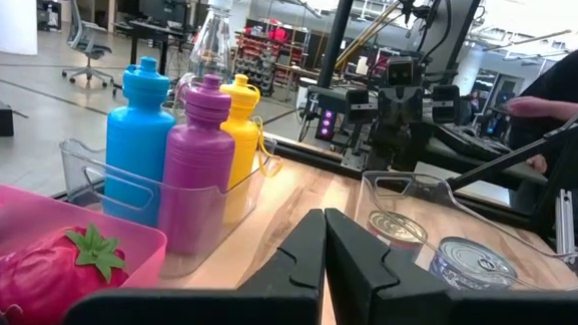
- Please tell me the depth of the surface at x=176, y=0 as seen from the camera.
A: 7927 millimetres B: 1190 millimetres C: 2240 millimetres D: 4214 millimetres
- D
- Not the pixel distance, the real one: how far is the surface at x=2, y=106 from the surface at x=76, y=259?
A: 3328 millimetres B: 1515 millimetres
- A
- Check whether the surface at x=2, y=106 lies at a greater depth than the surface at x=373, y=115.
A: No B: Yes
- B
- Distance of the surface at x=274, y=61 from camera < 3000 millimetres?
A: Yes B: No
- B
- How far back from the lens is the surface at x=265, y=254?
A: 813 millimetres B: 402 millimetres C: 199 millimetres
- B
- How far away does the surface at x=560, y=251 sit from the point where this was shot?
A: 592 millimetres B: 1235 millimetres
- A
